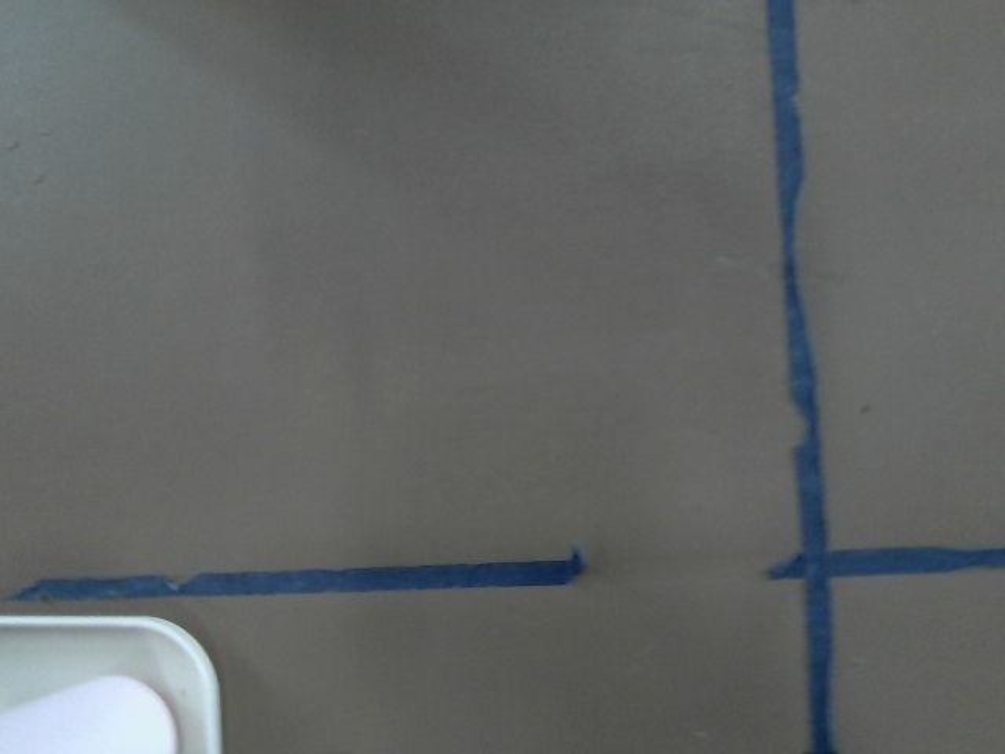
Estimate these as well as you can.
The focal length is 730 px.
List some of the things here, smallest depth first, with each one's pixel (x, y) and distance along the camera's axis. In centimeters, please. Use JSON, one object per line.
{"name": "white oval object", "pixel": [109, 713], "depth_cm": 32.4}
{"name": "white plastic tray", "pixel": [40, 655], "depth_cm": 33.1}

